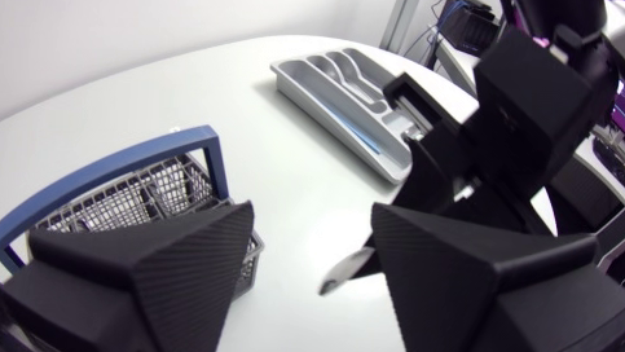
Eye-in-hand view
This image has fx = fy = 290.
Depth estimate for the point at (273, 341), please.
It's about 0.308 m away.
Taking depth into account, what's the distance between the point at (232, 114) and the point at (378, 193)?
About 0.310 m apart.
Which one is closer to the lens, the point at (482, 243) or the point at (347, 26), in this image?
The point at (482, 243) is in front.
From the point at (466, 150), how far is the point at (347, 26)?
I get 1.104 m.
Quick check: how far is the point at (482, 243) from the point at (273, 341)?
Best guess: 0.323 m.
